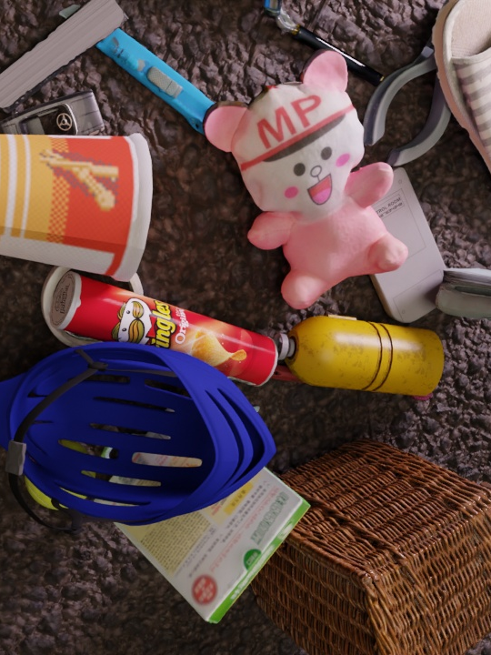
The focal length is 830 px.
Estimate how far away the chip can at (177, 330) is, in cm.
76.5
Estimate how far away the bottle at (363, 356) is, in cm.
82.9
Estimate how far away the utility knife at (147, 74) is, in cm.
74.5
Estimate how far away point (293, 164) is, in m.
0.724
